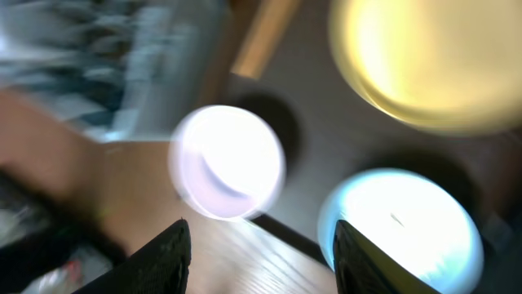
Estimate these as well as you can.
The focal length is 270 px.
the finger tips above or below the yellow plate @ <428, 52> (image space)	below
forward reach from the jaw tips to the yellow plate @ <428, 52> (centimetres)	18.9
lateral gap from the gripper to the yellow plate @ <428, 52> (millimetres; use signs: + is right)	158
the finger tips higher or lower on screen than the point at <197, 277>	higher
